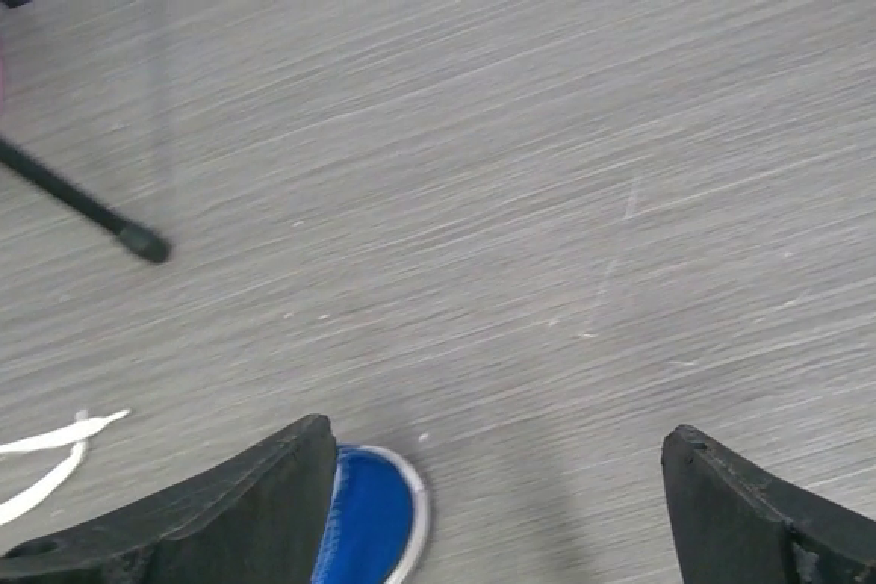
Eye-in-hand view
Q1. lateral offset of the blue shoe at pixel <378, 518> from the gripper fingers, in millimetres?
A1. 50 millimetres left

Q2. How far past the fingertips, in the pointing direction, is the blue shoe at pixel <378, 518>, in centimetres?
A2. 4.0 centimetres

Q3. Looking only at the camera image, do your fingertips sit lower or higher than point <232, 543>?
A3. higher

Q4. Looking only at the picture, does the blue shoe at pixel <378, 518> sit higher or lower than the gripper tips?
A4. lower

